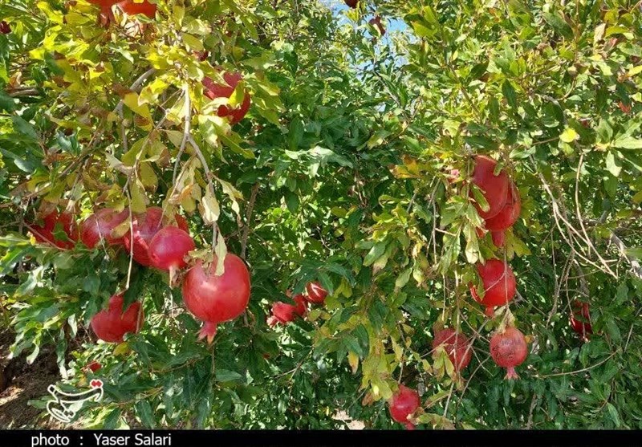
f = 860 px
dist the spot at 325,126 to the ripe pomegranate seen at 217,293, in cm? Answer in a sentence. A string stretched from the spot at 325,126 to the ripe pomegranate seen at 217,293 would measure 47.2 cm.
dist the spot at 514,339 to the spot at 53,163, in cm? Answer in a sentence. A string stretched from the spot at 514,339 to the spot at 53,163 would measure 75.1 cm.
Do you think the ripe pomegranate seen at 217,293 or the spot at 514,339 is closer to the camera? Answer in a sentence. From the camera's viewpoint, the closer of the ripe pomegranate seen at 217,293 and the spot at 514,339 is the ripe pomegranate seen at 217,293.
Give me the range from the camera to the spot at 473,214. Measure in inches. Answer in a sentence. Seen from the camera, the spot at 473,214 lies at a depth of 47.5 in.
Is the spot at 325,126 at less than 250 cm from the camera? Yep.
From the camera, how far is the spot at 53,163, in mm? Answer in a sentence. Seen from the camera, the spot at 53,163 lies at a depth of 1162 mm.
